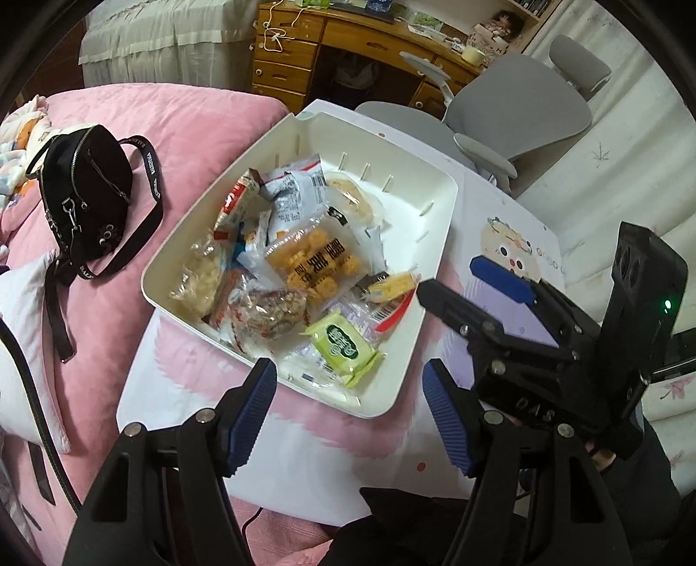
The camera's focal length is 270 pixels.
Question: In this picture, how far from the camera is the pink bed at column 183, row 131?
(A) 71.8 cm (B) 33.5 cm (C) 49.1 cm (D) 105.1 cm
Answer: C

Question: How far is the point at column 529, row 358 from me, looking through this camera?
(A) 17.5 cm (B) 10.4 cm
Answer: B

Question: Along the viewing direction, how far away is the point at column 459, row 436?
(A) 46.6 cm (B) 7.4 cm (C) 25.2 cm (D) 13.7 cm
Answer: B

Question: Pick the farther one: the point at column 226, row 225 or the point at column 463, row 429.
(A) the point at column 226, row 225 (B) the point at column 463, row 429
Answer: A

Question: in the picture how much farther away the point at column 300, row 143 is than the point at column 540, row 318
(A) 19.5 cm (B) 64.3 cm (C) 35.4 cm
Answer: A

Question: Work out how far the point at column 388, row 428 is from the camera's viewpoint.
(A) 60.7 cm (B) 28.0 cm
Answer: B

